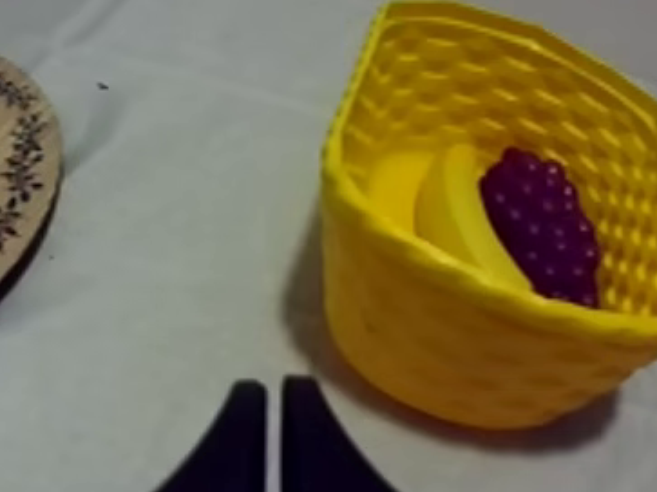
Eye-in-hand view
| distance camera to the surface at (513, 239) (centimeters) | 36.9 |
| distance camera to the surface at (447, 277) (centimeters) | 23.5 |
| distance camera to the surface at (194, 132) (centimeters) | 42.3 |
| distance camera to the surface at (520, 8) (centimeters) | 61.5 |
